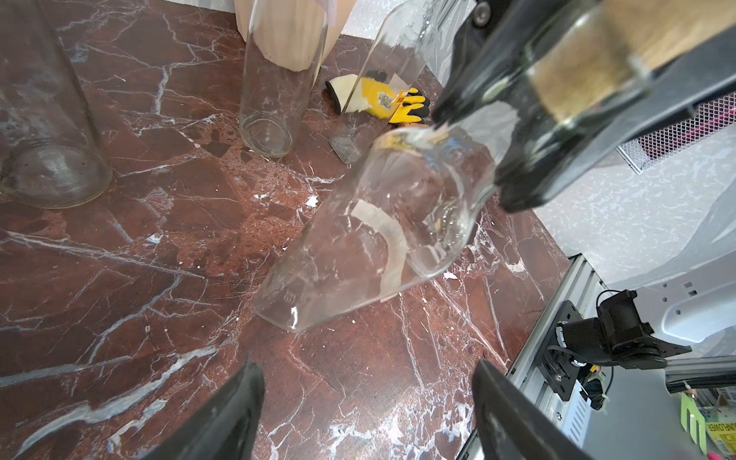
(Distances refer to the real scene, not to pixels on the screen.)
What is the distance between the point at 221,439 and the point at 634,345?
51.2cm

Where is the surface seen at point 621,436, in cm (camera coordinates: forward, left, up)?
(44.4, -43.4, -33.0)

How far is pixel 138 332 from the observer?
0.701ft

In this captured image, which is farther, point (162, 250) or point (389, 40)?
point (389, 40)

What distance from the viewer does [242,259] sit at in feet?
0.912

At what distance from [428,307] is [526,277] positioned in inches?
10.86

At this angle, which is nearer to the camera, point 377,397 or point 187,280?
point 187,280

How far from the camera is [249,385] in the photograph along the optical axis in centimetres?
8.4

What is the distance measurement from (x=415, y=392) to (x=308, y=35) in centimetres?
37.4

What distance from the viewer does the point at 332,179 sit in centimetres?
39.0

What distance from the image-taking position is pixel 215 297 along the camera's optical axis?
0.822 feet

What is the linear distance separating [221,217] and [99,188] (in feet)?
0.334

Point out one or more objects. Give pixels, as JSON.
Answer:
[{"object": "label", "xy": [395, 247]}]

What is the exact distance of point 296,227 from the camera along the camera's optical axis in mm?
326

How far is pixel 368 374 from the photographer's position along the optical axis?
28.8 centimetres

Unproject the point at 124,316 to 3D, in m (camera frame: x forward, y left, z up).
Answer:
(0.213, 0.203, -0.067)

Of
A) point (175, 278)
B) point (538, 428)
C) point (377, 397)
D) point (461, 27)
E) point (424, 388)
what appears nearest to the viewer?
point (538, 428)

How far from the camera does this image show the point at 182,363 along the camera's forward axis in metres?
0.218
